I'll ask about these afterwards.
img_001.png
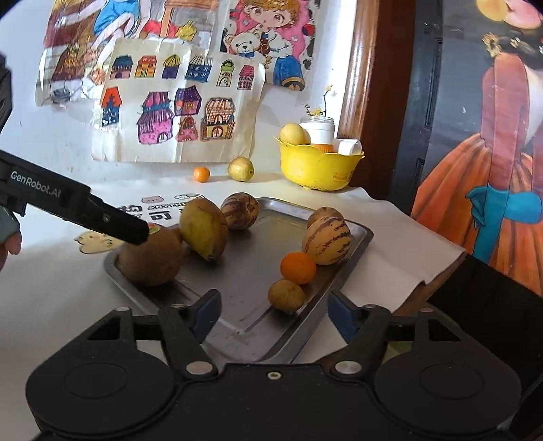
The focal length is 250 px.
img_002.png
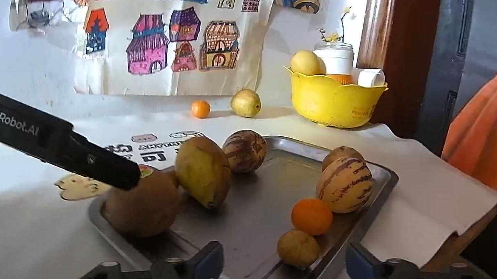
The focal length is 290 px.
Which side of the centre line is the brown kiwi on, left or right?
Left.
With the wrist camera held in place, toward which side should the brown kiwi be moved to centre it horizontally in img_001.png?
Right.
